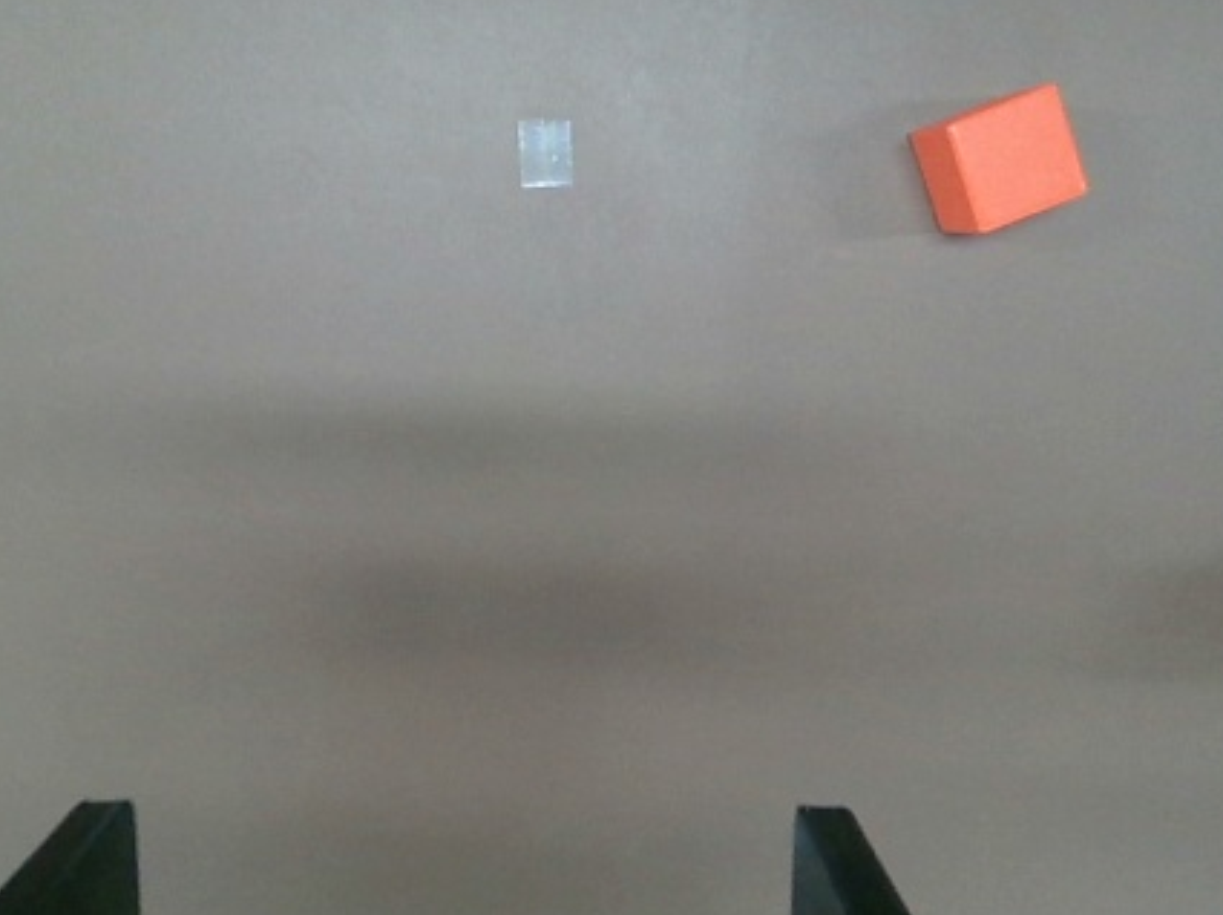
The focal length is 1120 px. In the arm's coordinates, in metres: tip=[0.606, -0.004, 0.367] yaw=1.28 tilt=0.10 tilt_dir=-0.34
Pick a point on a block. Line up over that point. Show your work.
Block: pixel (999, 165)
Where the gripper would land: (520, 395)
Offset right in the picture ≈ 0.205 m
Offset up in the picture ≈ 0.102 m
Picture right, in the arm's axes = (cos(yaw), sin(yaw)) = (cos(1.28), sin(1.28)) = (0.287, 0.958)
Picture up, in the arm's axes = (-sin(yaw), cos(yaw)) = (-0.958, 0.287)
Move = offset right × picture right + offset up × picture up = 0.205 × (0.287, 0.958) + 0.102 × (-0.958, 0.287) = (-0.039, 0.226) m
New position = tip + move = (0.606, -0.004) + (-0.039, 0.226) = (0.567, 0.222) m
Distance to move = √((-0.039)² + 0.226²) = 0.229 m
Lined up before moving (within 0.02 m)? 0.229 ≥ 0.02, so no
